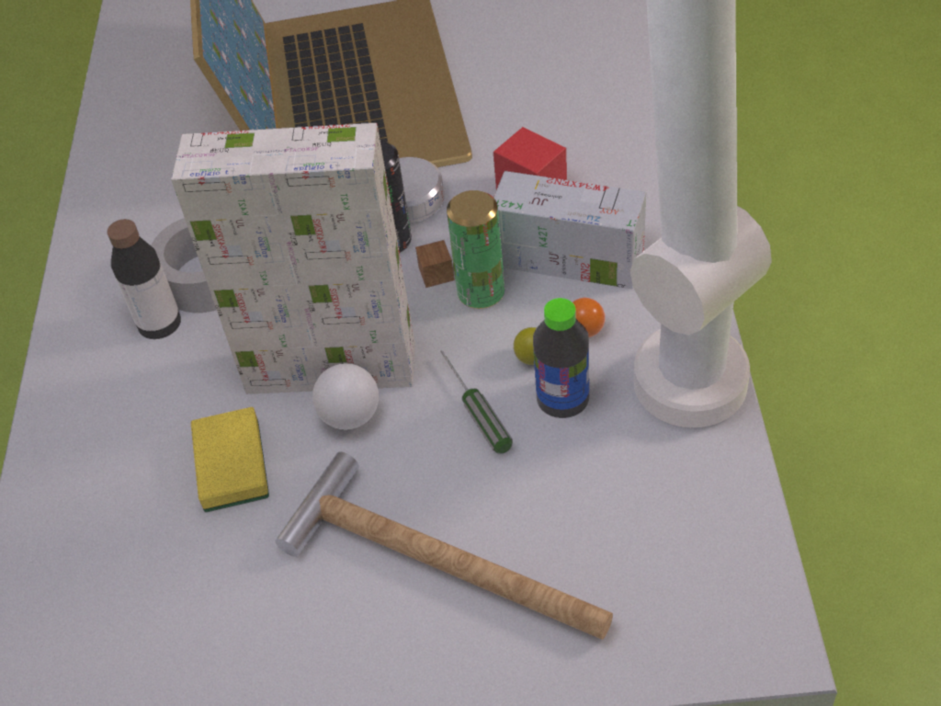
Work out how far the ball at pixel column 590, row 314 is from the camera's viewpoint. Answer in m. Round it.
Answer:
Seen from the camera, the ball at pixel column 590, row 314 lies at a depth of 1.3 meters.
Give the depth of pixel column 237, row 477 relative to the camera. Answer in m. Round it.
Answer:
The range from the camera to pixel column 237, row 477 is 1.2 meters.
Please report the distance between the lens and pixel column 309, row 370. Answer in m. Round it.
Answer:
The z-distance from the camera to pixel column 309, row 370 is 1.3 meters.
i need the depth for the can at pixel column 476, row 248
Answer in m. Round it.
Answer:
The can at pixel column 476, row 248 is at a depth of 1.3 meters.
How far back from the lens is the screwdriver at pixel column 484, row 416 (m)? Round it.
Answer:
The screwdriver at pixel column 484, row 416 appears at a camera distance of 1.3 meters.
Could you figure out which of the laptop at pixel column 335, row 73 and pixel column 617, row 272 is farther away?
Answer:
Of the laptop at pixel column 335, row 73 and pixel column 617, row 272, the more distant from the viewpoint is the laptop at pixel column 335, row 73.
How far is pixel column 699, row 381 from where the picture was taken (m)? Round it.
Answer:
The depth of pixel column 699, row 381 is 1.2 meters.
How far is pixel column 84, row 12 from where the picture was taken (m)? Round it.
Answer:
Looking through the camera, pixel column 84, row 12 is about 2.9 meters away.
